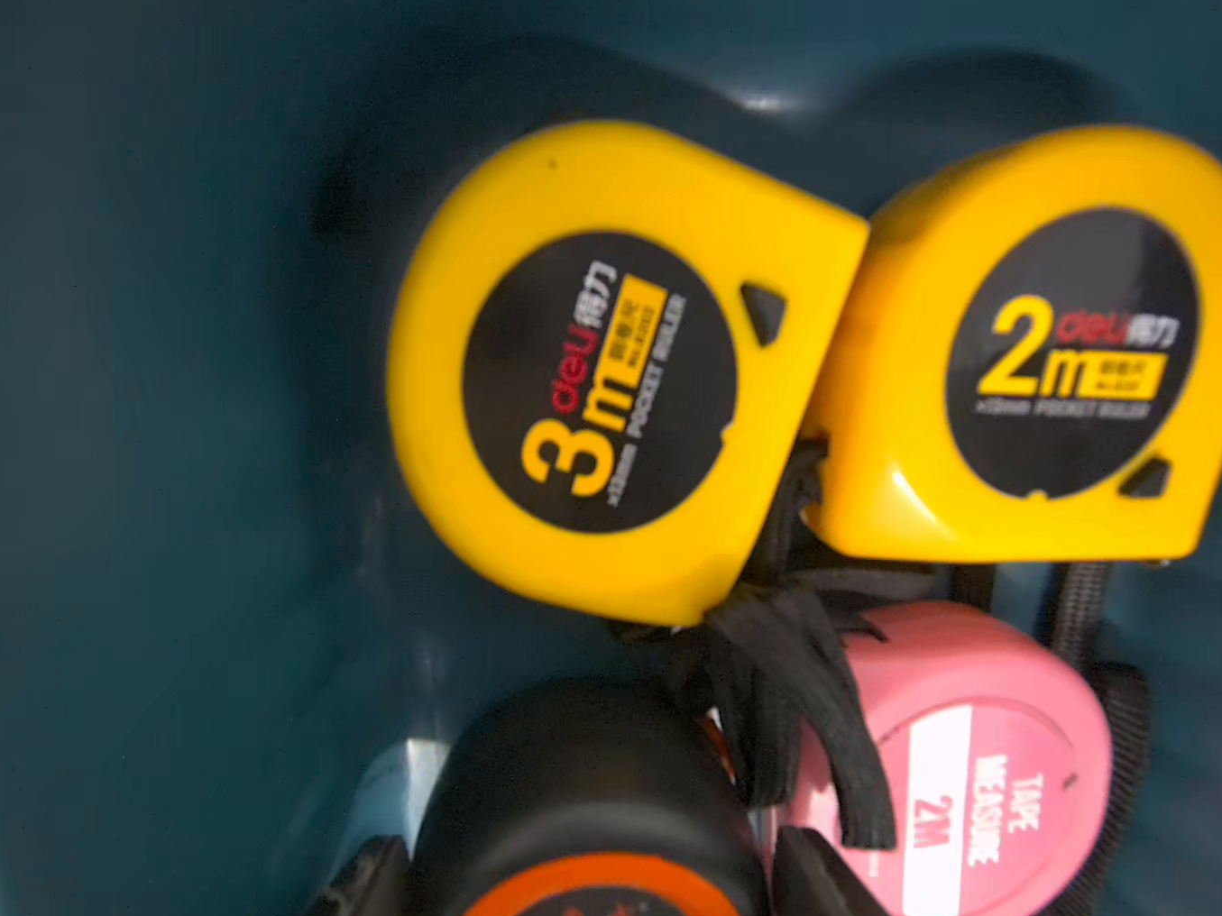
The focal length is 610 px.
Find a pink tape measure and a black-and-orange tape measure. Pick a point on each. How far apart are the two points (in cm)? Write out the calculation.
Pink tape measure: pixel (993, 792), depth ≈ 10.1 cm
Black-and-orange tape measure: pixel (580, 774), depth ≈ 8.1 cm
Difference across the image ≈ 7.0 cm
Depth difference = 10.1 − 8.1 = 2.0 cm
Straight-line distance = √(difference across the image² + depth difference²) = √(7.0² + 2.0²) = 7.3 cm
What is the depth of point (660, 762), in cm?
8.5
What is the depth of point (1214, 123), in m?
0.080
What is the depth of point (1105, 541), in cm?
8.5
